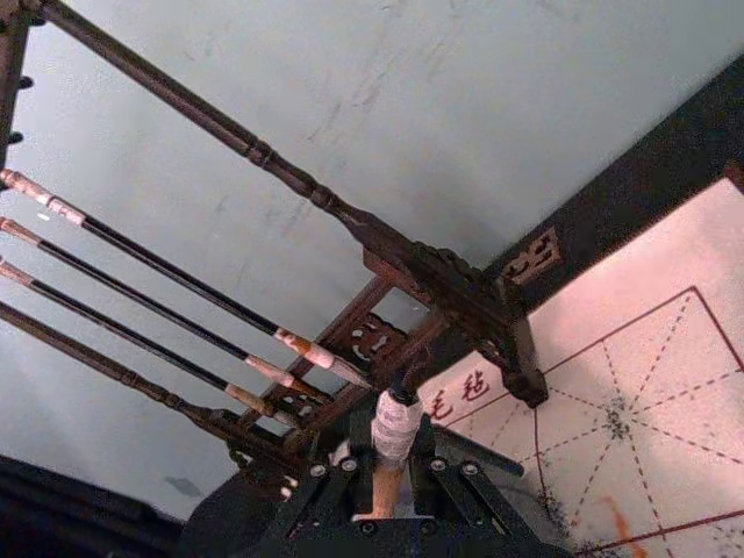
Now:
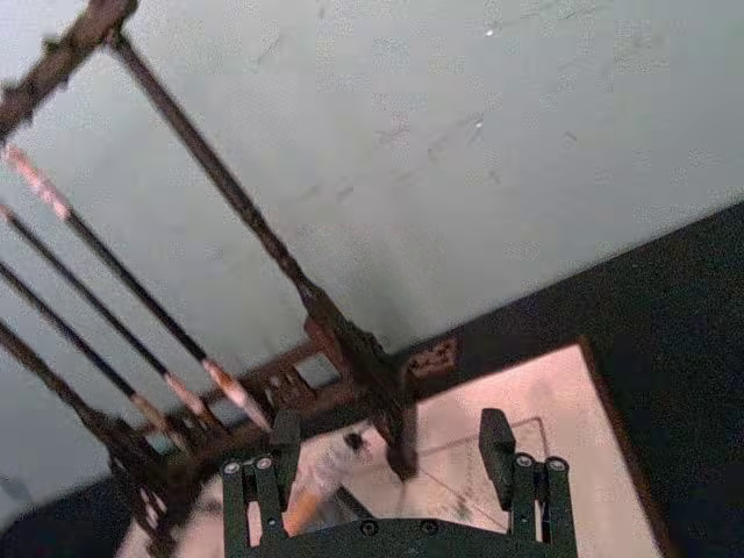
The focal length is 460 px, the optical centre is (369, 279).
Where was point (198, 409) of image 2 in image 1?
[290, 383]
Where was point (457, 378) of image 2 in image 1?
[569, 272]
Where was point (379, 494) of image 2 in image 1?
[509, 429]
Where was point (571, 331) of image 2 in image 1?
[707, 165]
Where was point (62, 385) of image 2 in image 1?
[166, 394]
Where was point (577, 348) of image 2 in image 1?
[725, 182]
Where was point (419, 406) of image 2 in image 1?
[530, 316]
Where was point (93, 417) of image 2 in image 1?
[202, 417]
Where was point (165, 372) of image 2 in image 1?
[246, 356]
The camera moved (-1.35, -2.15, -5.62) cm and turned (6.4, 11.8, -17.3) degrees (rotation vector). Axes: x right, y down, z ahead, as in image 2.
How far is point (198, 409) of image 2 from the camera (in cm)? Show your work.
In image 1: (290, 383)
Lens distortion: small
Corrected for the turn = (290, 383) rotated by (-6.4, -11.8, 17.3) degrees = (145, 400)
Shift in x = 145 - 198 = -53 px
Pixels from centre = 145 - 369 = -224 px
Depth = (focal length · move right - pixels from centre · move ahead) / shift = (460 · (-1.35) - (-224) · (-5.62)) / (-53) = (-621 - 1258.88) / (-53) = -1879.88 / (-53) = 35.5 cm
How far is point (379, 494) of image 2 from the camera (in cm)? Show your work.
In image 1: (509, 429)
Lens distortion: small
Corrected for the turn = (509, 429) rotated by (-6.4, -11.8, 17.3) degrees = (357, 504)
Shift in x = 357 - 379 = -22 px
Pixels from centre = 357 - 369 = -12 px
Depth = (focal length · move right - pixels from centre · move ahead) / shift = (460 · (-1.35) - (-12) · (-5.62)) / (-22) = (-621 - 67.44) / (-22) = -688.44 / (-22) = 31.3 cm
